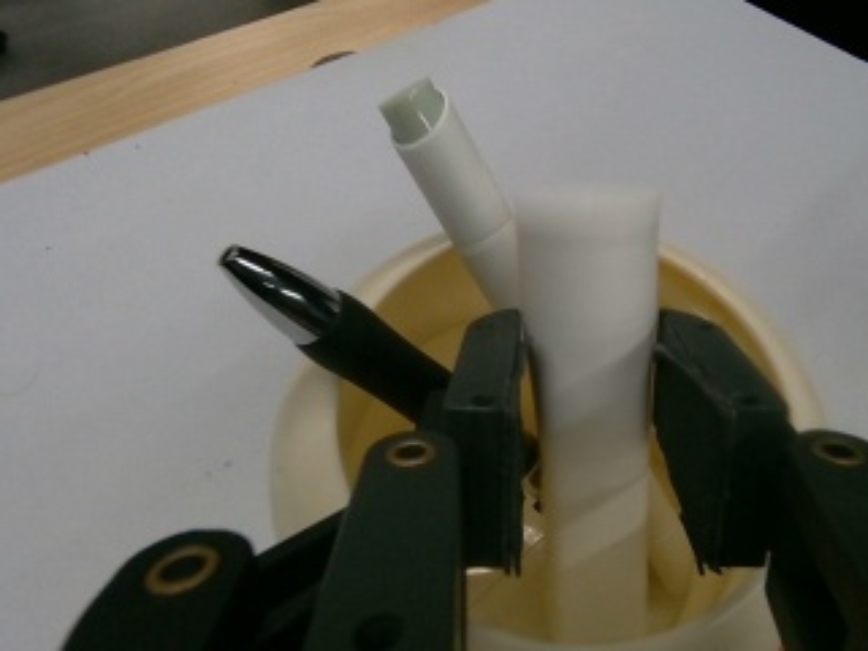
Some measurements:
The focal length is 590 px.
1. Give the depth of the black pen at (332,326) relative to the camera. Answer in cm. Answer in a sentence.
Seen from the camera, the black pen at (332,326) lies at a depth of 8.5 centimetres.
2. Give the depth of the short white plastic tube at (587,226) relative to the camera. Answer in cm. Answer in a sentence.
Seen from the camera, the short white plastic tube at (587,226) lies at a depth of 7.9 centimetres.
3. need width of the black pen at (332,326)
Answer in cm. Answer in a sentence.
From the image, the width of the black pen at (332,326) is estimated at 1.0 centimetres.
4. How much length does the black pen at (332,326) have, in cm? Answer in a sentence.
The estimate for the length of the black pen at (332,326) is 3.4 centimetres.
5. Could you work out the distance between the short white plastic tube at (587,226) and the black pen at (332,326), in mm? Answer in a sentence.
The straight-line distance between the short white plastic tube at (587,226) and the black pen at (332,326) is 39 millimetres.
